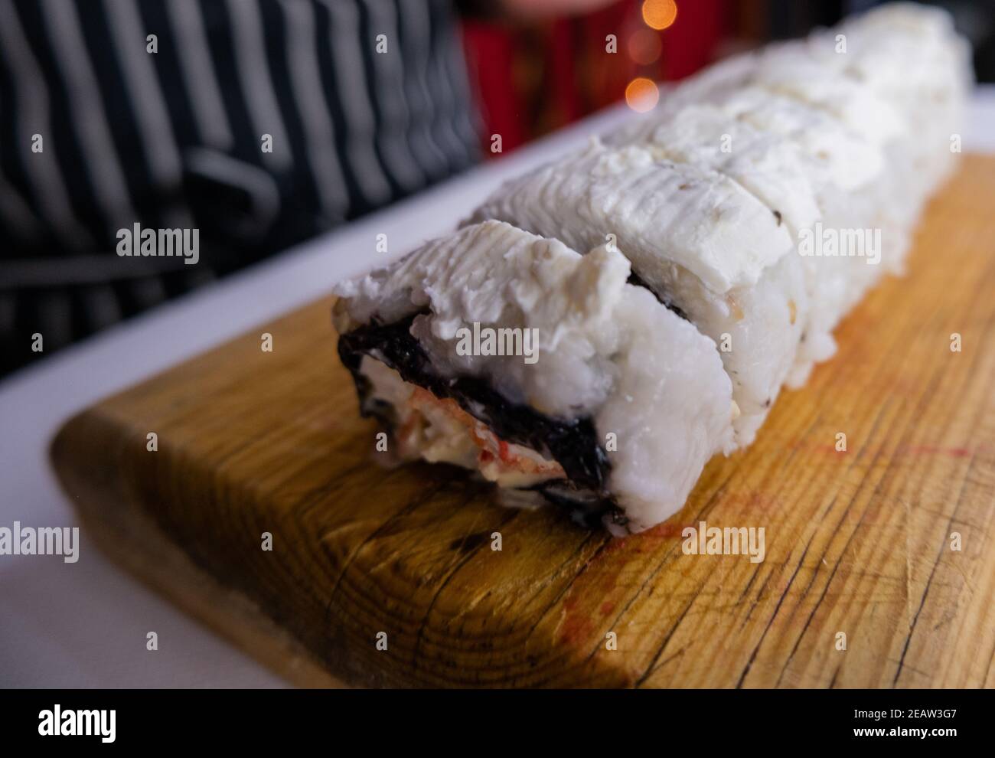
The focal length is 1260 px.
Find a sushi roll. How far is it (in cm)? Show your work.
Location: (551, 397)
Endpoints: (337, 292), (730, 448)
Size in the image = √((730 - 337)² + (448 - 292)²) = 423 px
Real size ≈ 5.2 cm
Distance = focal length × real size / size in the image = 1260 × 5.2 / 423 = 15.5 cm
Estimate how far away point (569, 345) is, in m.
0.15
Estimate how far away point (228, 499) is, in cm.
18.2
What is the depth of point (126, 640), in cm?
17.7
